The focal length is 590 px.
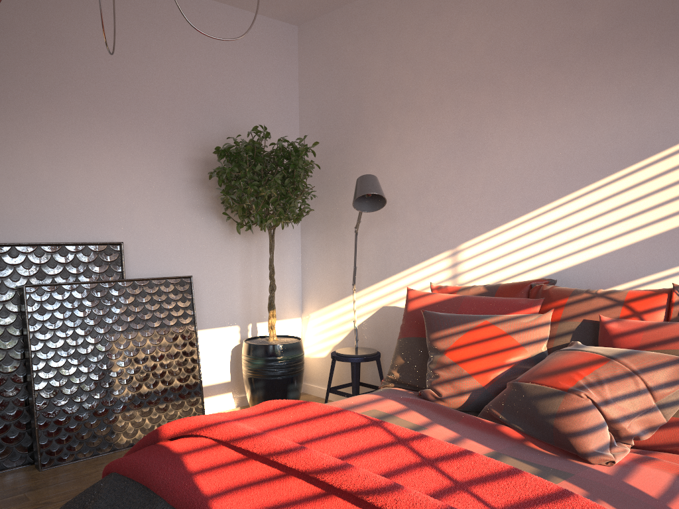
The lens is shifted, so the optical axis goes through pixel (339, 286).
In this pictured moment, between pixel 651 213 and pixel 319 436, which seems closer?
pixel 319 436

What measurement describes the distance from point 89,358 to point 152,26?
84.7 inches

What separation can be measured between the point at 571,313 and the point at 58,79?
3113 mm

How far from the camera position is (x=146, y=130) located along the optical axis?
381cm

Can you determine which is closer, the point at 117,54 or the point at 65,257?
the point at 65,257

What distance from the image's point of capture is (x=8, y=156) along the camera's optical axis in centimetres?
328

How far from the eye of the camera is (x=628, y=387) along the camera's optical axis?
2.01 metres

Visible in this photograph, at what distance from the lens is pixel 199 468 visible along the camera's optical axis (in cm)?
185

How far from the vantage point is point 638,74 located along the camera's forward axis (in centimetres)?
279

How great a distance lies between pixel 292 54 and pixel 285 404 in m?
3.22

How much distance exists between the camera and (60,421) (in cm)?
329

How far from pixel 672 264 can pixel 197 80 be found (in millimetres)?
3130

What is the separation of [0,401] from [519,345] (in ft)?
8.96

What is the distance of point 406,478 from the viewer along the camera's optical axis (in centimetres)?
162

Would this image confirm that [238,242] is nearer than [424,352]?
No

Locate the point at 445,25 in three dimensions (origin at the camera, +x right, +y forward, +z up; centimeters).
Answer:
(65, 358, 159)

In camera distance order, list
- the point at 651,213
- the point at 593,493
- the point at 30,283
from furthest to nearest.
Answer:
the point at 30,283, the point at 651,213, the point at 593,493

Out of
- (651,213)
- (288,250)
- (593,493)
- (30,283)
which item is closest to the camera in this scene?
(593,493)

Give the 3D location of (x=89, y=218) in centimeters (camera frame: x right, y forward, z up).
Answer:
(-153, 359, 42)

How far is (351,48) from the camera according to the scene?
418cm

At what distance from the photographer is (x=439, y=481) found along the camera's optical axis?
160 centimetres

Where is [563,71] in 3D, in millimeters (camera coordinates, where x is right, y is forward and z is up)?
(1170, 3060, 1124)

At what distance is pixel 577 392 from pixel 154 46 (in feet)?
10.9
